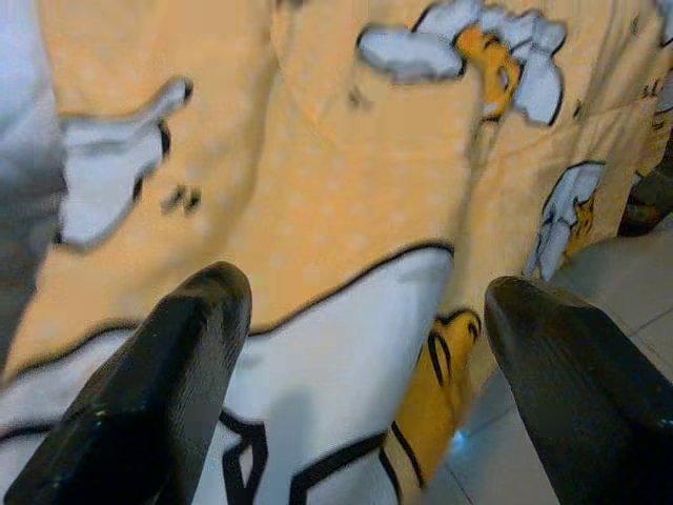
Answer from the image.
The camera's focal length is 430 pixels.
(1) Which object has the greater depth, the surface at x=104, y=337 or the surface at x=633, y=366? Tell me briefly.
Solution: That would be the surface at x=104, y=337.
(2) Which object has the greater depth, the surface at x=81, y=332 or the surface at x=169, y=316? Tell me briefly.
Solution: That would be the surface at x=81, y=332.
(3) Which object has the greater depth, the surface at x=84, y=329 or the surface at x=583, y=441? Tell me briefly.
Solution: That would be the surface at x=84, y=329.
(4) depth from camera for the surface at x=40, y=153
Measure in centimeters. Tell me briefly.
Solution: 33.7 centimeters, roughly.
